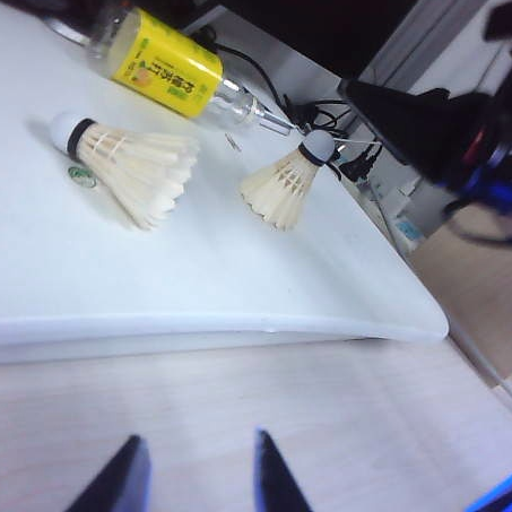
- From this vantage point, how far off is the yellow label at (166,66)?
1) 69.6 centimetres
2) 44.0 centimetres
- 2
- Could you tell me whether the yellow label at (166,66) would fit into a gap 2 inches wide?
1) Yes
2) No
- 2
